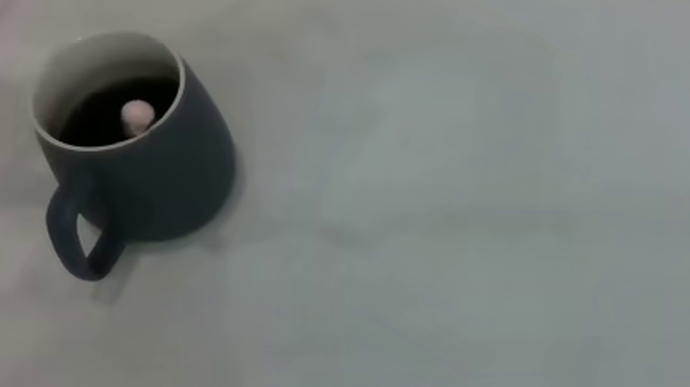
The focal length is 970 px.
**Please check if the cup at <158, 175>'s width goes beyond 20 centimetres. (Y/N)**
N

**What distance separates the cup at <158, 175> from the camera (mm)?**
514

